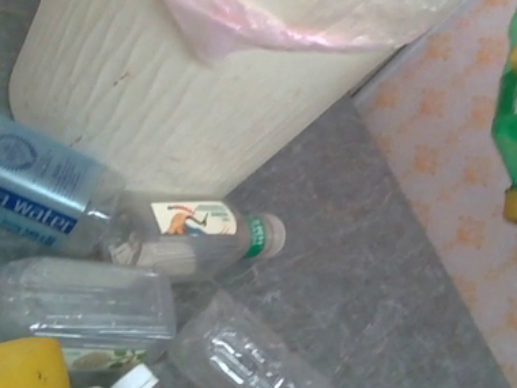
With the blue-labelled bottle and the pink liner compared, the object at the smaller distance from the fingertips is the pink liner.
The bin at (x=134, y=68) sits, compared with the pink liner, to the left in the photo.
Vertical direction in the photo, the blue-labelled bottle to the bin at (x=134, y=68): up.
